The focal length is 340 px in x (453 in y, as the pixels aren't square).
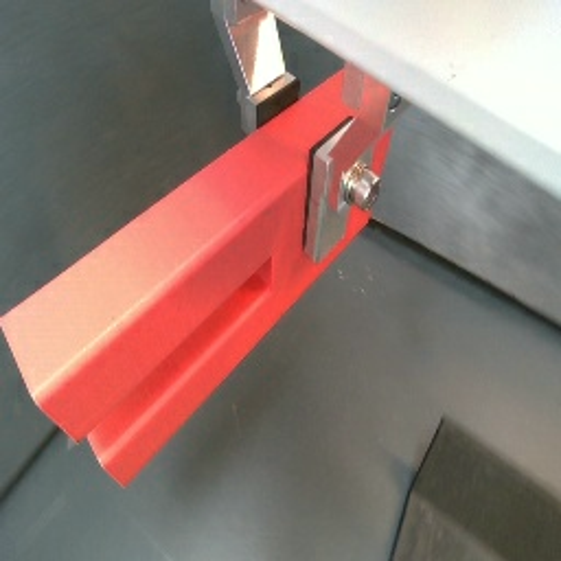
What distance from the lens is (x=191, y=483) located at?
0.216m

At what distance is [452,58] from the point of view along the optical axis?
63 mm

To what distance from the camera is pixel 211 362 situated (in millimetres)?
144

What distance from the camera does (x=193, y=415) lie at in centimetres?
23.6

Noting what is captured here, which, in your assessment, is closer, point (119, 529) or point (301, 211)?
point (301, 211)

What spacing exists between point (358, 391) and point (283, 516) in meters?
0.082

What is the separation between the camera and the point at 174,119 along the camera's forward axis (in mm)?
282

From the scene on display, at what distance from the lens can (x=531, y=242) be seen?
0.872 ft

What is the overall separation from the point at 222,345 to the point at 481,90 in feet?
0.369

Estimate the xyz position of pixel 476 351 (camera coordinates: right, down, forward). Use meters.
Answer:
(0.155, 0.040, 0.261)

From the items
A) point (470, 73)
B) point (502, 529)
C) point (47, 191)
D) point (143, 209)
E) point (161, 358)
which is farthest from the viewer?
point (143, 209)

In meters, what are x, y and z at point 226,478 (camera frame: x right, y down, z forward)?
(-0.030, 0.094, 0.217)

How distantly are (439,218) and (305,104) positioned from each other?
19.0cm

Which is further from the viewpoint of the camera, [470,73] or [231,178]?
[231,178]

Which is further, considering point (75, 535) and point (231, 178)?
point (75, 535)

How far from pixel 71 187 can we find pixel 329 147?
0.634ft

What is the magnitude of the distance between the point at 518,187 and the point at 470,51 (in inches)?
10.20

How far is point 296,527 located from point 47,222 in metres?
0.216

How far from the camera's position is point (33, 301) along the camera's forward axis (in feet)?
0.328

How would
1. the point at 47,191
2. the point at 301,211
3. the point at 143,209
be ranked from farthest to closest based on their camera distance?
the point at 143,209, the point at 47,191, the point at 301,211

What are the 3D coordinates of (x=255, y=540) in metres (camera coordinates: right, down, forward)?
(-0.011, 0.115, 0.202)

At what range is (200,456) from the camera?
223mm

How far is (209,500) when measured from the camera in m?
0.212
